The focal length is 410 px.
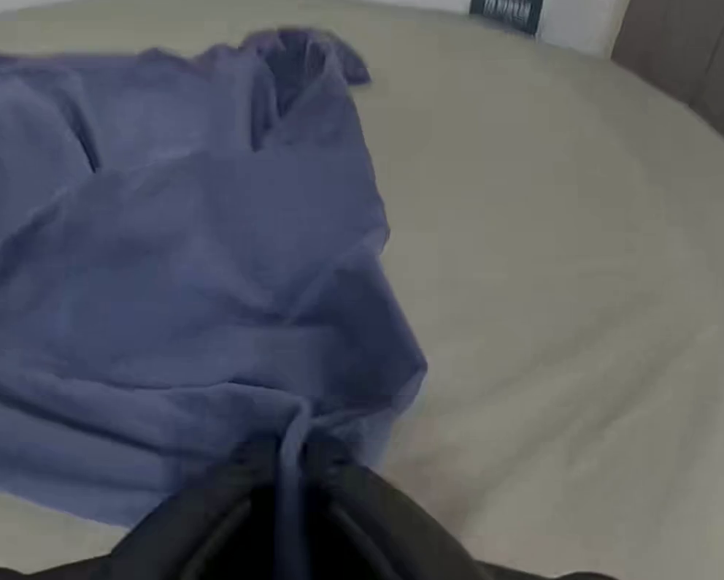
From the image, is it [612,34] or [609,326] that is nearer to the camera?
[609,326]

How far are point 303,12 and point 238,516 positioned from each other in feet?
2.351

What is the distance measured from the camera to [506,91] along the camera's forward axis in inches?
17.09

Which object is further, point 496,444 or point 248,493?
point 496,444

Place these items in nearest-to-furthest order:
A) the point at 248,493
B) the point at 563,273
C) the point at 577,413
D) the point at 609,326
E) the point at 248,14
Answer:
the point at 248,493
the point at 577,413
the point at 609,326
the point at 563,273
the point at 248,14

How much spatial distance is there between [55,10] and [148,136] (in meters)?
0.738

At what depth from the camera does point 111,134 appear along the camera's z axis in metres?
0.238

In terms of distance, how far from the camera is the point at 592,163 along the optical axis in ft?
1.142

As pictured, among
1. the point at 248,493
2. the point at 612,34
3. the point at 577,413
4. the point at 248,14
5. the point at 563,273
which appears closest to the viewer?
the point at 248,493

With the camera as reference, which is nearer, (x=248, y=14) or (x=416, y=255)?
(x=416, y=255)

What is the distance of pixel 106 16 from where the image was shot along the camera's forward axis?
19.74 inches

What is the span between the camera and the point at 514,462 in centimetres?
16.8

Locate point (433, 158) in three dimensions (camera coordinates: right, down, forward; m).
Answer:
(0.056, -0.098, 0.302)

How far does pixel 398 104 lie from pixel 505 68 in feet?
0.878

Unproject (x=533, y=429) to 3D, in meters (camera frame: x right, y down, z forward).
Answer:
(0.081, 0.065, 0.178)

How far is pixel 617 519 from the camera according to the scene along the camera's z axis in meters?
0.155

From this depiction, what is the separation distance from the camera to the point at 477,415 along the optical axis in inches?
7.06

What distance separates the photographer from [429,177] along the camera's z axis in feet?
0.931

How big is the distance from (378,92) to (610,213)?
23.6 cm

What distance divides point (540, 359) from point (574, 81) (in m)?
0.541

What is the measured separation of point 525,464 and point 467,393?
0.043 metres

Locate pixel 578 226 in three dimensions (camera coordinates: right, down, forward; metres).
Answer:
(0.160, -0.043, 0.278)

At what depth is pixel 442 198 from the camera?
0.271 metres
